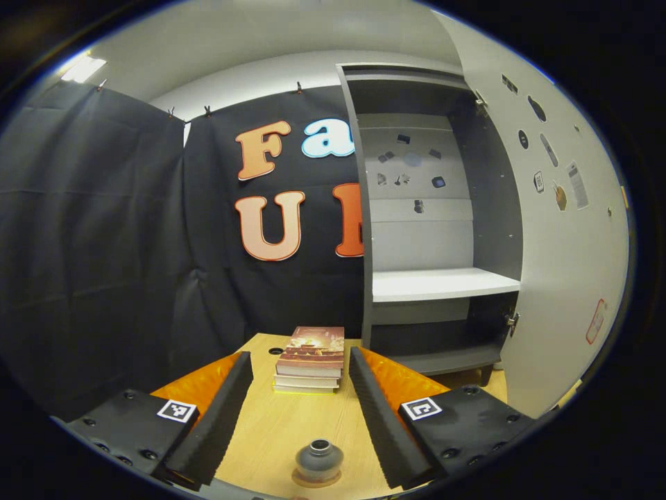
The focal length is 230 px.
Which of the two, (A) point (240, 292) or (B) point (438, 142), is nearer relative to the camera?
(B) point (438, 142)

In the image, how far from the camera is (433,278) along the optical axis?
52.5cm

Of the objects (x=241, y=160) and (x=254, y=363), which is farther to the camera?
(x=241, y=160)

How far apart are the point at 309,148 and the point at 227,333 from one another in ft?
3.533

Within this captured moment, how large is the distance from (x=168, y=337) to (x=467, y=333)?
3.677 ft

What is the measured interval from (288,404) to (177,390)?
52.6cm

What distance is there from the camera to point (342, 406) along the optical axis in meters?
0.433

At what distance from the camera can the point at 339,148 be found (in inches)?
33.54

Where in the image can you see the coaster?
(316, 479)

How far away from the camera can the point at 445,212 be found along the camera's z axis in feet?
2.140

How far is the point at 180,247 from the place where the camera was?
853mm

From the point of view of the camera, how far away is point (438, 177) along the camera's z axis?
25.98 inches

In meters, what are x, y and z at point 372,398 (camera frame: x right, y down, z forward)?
(0.023, 0.081, 0.084)

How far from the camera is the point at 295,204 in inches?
34.30

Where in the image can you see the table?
(272,437)

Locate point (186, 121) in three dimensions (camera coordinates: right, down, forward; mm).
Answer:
(-843, -901, 907)

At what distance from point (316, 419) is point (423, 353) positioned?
316 millimetres

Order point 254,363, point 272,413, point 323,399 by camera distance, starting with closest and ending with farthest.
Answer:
point 272,413, point 323,399, point 254,363

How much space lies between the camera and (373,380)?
10.0 cm

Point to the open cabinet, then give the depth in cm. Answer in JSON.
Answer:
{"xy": [435, 278], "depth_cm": 53.3}
